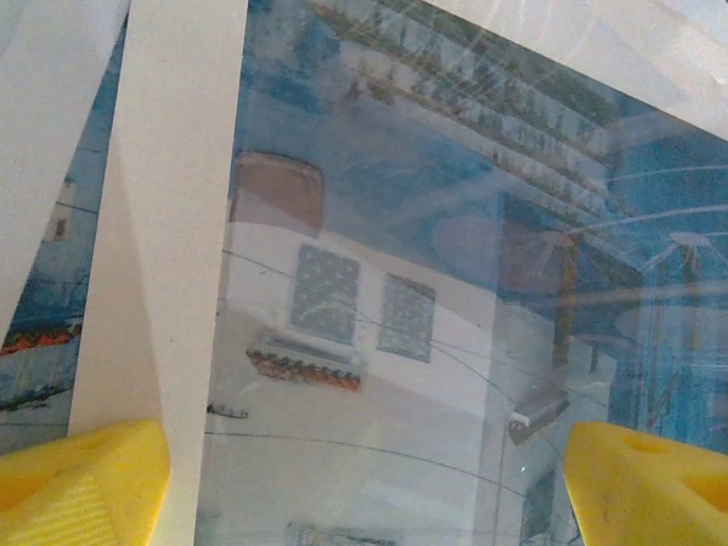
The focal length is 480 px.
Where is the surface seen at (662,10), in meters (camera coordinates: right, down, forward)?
(0.135, -0.118, 0.215)

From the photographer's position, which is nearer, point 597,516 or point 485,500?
point 597,516

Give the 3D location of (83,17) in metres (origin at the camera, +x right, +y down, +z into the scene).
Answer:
(-0.060, -0.054, 0.100)

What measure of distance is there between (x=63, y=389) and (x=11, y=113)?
0.055 m

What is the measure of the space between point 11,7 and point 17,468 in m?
0.087

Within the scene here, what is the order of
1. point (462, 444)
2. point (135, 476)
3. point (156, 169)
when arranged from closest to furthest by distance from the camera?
point (135, 476), point (156, 169), point (462, 444)

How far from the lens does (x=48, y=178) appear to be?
0.094 m

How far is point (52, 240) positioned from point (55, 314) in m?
0.015

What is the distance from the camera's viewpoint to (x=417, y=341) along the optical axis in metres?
0.131

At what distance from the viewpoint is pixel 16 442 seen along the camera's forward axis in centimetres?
8.6

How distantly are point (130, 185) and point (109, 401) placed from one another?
45mm

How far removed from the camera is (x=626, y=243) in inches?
7.08

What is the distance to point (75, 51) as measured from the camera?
0.098 meters

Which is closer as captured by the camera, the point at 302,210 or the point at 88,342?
the point at 88,342

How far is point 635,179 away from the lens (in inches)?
7.38

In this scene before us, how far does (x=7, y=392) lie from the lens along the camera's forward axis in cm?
8.7

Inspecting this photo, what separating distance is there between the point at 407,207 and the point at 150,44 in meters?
0.074

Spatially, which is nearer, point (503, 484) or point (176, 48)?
point (176, 48)

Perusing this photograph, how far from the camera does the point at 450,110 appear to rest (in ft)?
0.479

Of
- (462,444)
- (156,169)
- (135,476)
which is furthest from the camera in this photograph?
(462,444)

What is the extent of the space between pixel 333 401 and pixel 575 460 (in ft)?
0.178

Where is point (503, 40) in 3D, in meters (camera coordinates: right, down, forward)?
(0.047, -0.078, 0.161)

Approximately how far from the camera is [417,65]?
0.142 meters
